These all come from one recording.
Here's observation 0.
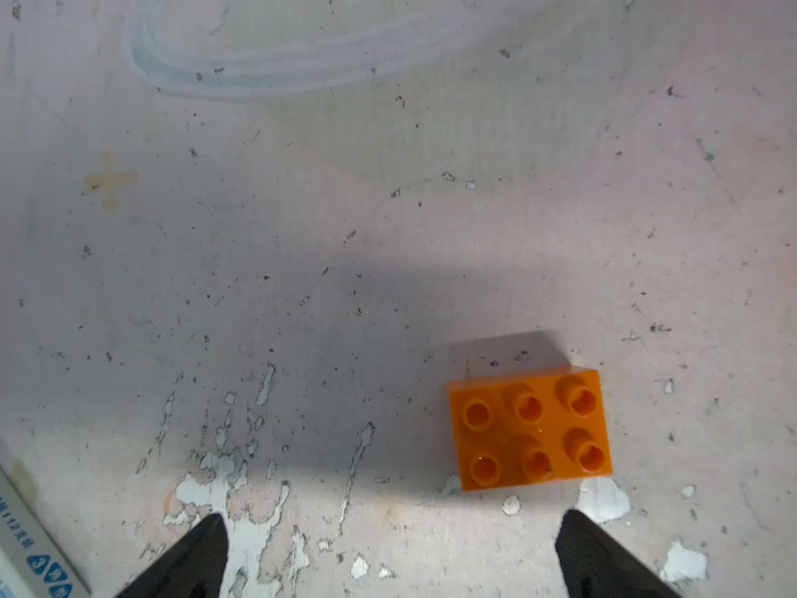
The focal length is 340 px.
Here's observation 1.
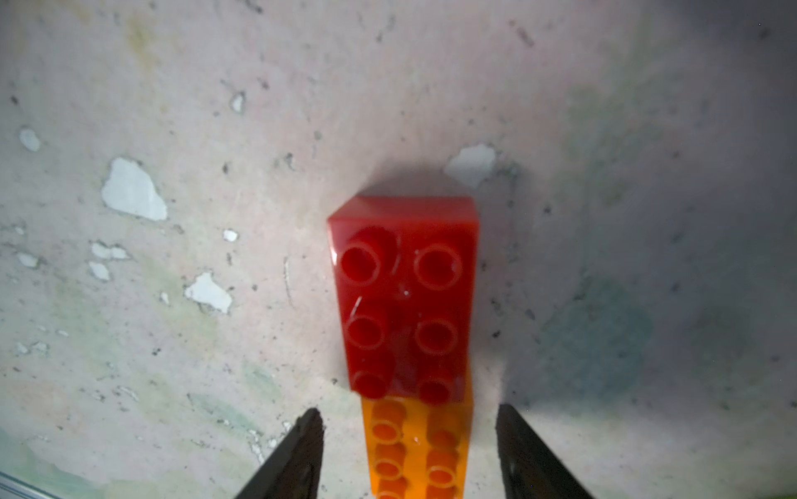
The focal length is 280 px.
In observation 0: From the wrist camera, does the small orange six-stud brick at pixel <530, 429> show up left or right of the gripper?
Right
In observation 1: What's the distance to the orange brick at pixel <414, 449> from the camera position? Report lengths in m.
0.09 metres
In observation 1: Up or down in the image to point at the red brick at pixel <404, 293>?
Up
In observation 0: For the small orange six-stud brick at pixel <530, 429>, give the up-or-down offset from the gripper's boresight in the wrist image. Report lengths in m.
Up by 0.01 metres
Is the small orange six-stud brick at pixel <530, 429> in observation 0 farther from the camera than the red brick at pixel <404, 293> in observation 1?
Yes
